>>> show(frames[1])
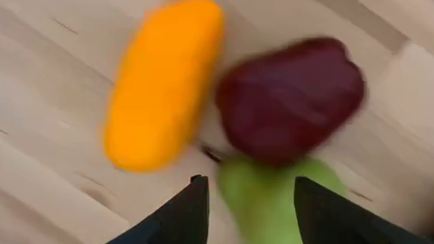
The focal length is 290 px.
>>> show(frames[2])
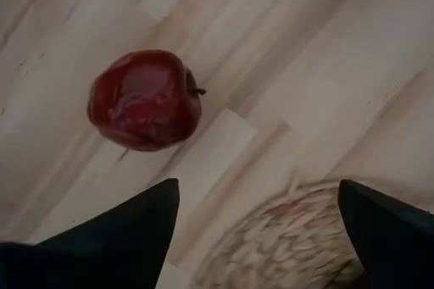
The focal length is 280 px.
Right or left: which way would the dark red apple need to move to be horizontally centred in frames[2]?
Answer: Right
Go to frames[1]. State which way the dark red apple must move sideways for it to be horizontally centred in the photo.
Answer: Left
